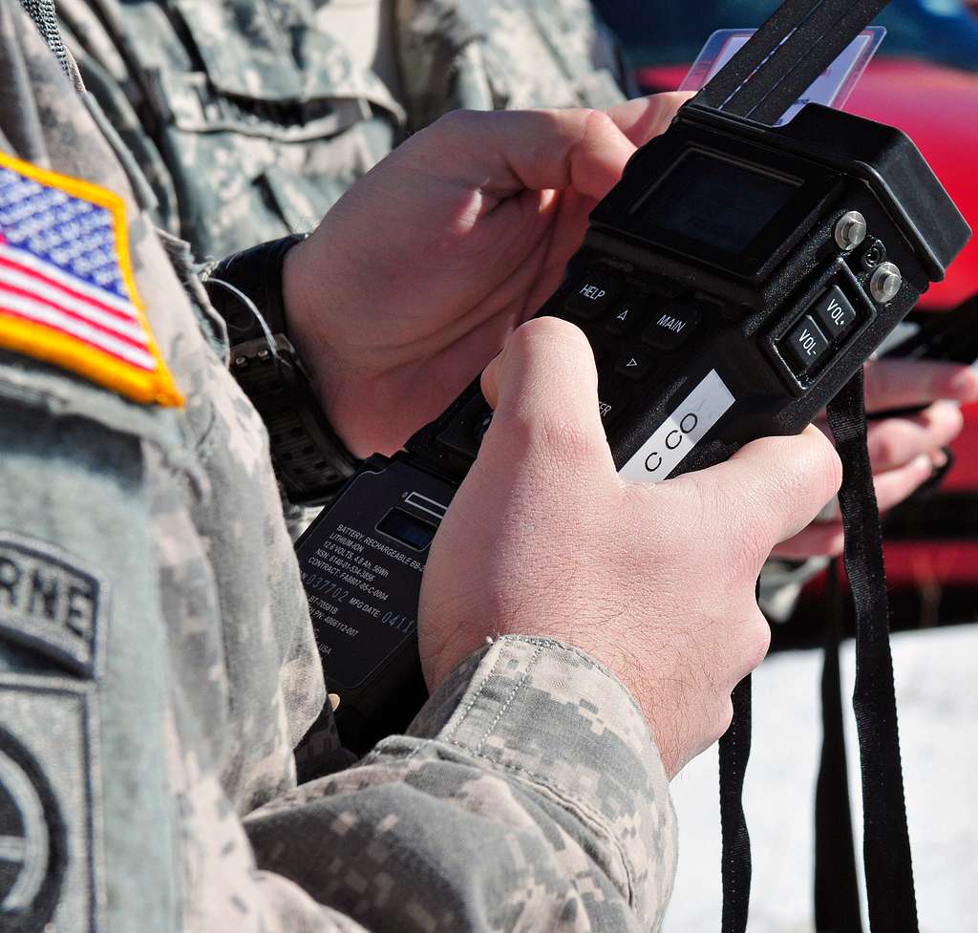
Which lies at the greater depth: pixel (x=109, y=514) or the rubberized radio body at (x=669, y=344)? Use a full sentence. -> Seen from the camera, of pixel (x=109, y=514) and the rubberized radio body at (x=669, y=344) the further one is the rubberized radio body at (x=669, y=344).
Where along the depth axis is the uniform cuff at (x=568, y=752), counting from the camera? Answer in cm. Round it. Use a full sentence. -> The estimated depth of the uniform cuff at (x=568, y=752) from the camera is 58 cm.
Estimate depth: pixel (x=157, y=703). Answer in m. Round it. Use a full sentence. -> In camera coordinates, pixel (x=157, y=703) has a depth of 0.48 m.
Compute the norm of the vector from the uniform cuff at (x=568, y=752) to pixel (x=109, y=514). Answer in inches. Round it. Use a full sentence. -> The Euclidean distance from the uniform cuff at (x=568, y=752) to pixel (x=109, y=514) measures 7 in.
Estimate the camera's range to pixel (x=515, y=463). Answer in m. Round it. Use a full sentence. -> Relative to the camera, pixel (x=515, y=463) sits at a depth of 0.62 m.
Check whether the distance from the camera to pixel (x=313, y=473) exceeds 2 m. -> No
